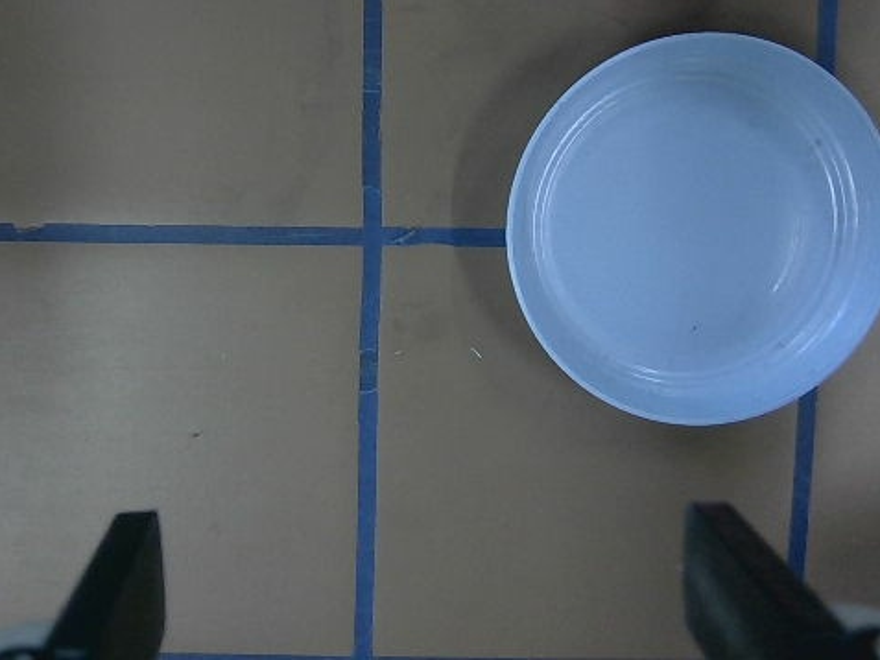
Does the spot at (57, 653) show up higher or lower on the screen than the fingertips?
lower

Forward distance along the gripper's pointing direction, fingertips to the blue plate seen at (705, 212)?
30.2 cm

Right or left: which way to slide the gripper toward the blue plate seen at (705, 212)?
right

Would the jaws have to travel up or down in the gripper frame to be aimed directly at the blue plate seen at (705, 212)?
up

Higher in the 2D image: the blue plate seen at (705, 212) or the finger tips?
the blue plate seen at (705, 212)

